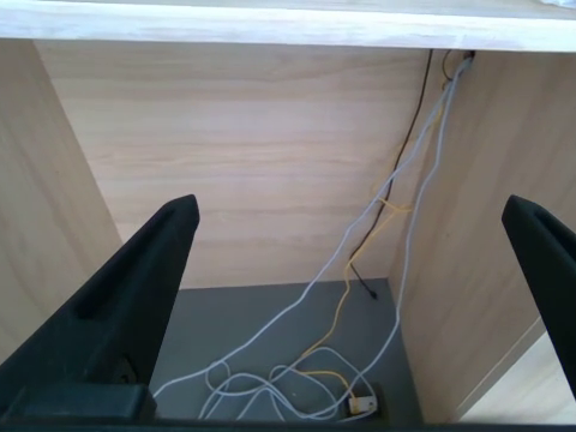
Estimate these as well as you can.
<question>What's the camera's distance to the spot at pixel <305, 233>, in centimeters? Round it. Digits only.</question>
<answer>103</answer>
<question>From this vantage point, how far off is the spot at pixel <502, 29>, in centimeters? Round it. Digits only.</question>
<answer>22</answer>
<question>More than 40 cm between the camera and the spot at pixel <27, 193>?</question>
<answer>Yep.</answer>
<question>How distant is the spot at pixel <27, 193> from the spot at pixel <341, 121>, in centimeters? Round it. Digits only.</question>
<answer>56</answer>
